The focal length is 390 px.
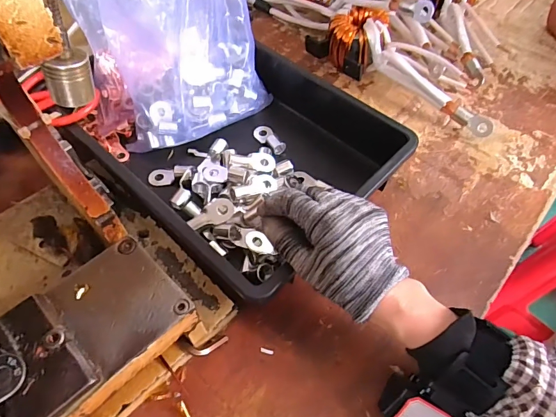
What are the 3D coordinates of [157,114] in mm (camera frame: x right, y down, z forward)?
(-133, -104, 435)

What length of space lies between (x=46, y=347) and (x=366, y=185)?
28.2cm

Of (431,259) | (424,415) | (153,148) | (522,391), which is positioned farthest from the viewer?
(153,148)

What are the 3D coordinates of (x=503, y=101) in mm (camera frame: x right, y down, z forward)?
(319, -151, 551)

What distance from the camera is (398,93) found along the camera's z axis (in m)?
0.547

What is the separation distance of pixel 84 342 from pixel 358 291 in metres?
0.192

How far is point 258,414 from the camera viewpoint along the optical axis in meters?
0.321

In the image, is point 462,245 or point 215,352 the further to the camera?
point 462,245

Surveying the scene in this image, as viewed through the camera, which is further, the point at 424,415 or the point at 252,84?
the point at 252,84

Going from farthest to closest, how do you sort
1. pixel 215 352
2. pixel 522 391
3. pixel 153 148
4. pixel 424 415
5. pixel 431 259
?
pixel 153 148, pixel 431 259, pixel 215 352, pixel 424 415, pixel 522 391

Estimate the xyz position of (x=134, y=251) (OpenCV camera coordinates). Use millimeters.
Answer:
(-112, 33, 307)

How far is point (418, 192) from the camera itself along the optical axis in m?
0.449

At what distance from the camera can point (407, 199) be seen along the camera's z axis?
0.442 m

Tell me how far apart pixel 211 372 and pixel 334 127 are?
0.333 m

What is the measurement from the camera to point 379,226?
0.307 metres

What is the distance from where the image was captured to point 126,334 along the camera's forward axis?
0.271m

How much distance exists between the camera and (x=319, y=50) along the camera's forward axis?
56.0 centimetres

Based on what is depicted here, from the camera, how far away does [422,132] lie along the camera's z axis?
0.501m

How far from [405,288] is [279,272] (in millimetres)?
101

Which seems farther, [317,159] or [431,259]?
[317,159]

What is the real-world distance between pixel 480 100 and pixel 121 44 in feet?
1.528

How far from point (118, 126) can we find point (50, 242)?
0.167 m

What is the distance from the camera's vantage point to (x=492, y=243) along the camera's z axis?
0.414 meters
